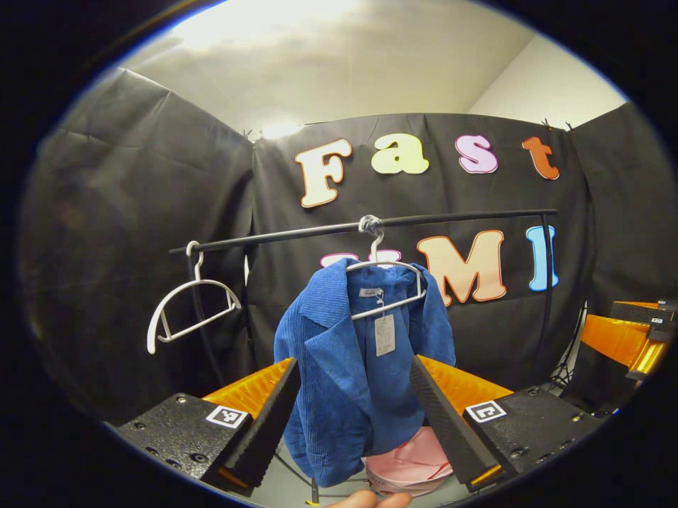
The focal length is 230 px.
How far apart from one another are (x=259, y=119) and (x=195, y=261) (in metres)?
1.12

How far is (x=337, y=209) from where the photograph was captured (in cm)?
87.8

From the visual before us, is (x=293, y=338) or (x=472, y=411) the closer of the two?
(x=472, y=411)

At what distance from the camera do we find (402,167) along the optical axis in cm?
79.3

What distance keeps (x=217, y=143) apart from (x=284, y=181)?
373 millimetres

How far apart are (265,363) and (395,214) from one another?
3.185 feet

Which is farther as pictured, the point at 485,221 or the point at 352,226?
the point at 485,221

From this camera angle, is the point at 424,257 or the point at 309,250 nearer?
the point at 424,257

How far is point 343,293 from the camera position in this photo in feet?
0.95

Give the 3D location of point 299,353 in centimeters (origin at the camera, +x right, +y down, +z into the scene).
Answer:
(-5.2, 14.5, 26.1)

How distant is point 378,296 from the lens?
36.6 cm

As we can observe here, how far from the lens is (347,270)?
0.33 m

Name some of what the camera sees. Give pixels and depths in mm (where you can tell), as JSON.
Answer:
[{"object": "white hanger", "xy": [388, 286]}, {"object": "rail", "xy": [366, 226], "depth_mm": 366}]

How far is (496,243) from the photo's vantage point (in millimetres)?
656

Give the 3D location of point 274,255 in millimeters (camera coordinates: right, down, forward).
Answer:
(-290, 8, 984)

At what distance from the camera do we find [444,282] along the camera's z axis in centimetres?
72.1

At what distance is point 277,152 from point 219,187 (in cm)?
37.2

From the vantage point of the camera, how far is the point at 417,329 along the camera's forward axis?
0.42 meters
